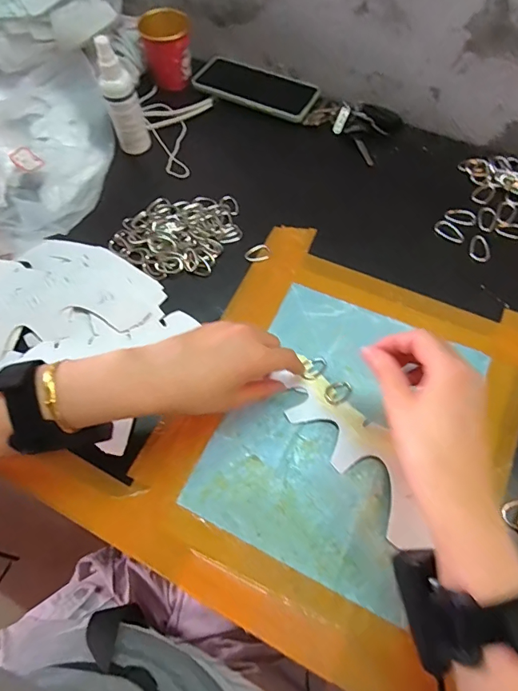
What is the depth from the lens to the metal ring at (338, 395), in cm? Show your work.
Edges: (324, 392), (351, 392)
Real size across the line of sight ≈ 2.6 cm
Size in pixels = 351 - 324 = 27 px
Focal length ≈ 450 px
Distance from the camera = focal length · real size / size in pixels = 450 · 2.6 / 27 = 43.3 cm
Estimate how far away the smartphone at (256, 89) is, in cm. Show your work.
Edges: (200, 69), (312, 107)
Real size across the line of sight ≈ 16.3 cm
Size in pixels = √((312 - 200)² + (107 - 69)²) = 118 px
Distance from the camera = focal length · real size / size in pixels = 450 · 16.3 / 118 = 62.2 cm
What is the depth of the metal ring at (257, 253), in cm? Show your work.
Edges: (245, 258), (269, 250)
Real size across the line of sight ≈ 2.9 cm
Size in pixels = √((269 - 245)² + (258 - 250)²) = 25 px
Distance from the camera = focal length · real size / size in pixels = 450 · 2.9 / 25 = 52.2 cm
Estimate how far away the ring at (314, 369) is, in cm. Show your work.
Edges: (304, 365), (326, 365)
Real size across the line of sight ≈ 2.2 cm
Size in pixels = 326 - 304 = 22 px
Distance from the camera = focal length · real size / size in pixels = 450 · 2.2 / 22 = 45.0 cm
